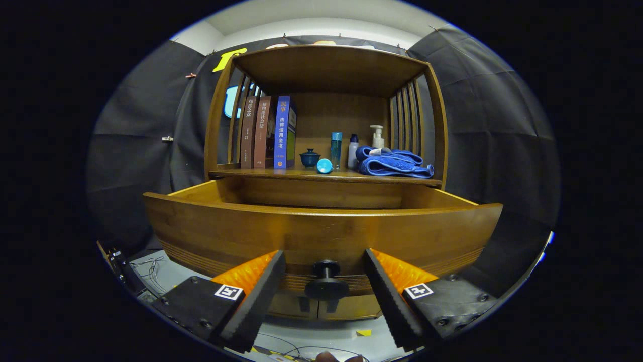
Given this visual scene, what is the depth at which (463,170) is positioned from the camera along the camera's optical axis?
2.055 ft

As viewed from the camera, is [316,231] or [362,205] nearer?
[316,231]

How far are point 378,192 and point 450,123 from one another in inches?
30.51

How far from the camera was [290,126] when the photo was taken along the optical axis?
486 millimetres

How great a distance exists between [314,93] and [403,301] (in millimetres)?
739

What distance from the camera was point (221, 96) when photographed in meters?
0.268

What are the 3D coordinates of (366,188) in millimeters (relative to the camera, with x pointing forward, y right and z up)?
(408, 105, -2)

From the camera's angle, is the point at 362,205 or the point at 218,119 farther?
the point at 362,205

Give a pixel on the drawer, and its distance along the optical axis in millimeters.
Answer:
[322,236], 141 millimeters

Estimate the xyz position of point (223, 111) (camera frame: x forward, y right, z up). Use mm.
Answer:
(844, -687, 588)

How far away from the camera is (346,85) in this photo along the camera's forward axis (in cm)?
49.7

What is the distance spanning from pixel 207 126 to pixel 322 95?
0.489 m

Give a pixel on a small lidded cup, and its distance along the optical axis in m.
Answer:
(310, 157), 0.517 m

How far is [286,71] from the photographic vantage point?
383 mm

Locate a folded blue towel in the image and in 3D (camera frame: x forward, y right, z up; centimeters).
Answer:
(395,163), at (33.7, 15.4, 6.1)

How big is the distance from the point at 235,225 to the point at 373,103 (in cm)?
69.3

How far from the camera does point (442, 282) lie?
61 millimetres

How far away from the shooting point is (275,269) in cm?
11.5

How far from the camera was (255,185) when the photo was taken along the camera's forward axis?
0.409 metres

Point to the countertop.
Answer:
(301,175)

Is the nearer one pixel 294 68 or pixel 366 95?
pixel 294 68
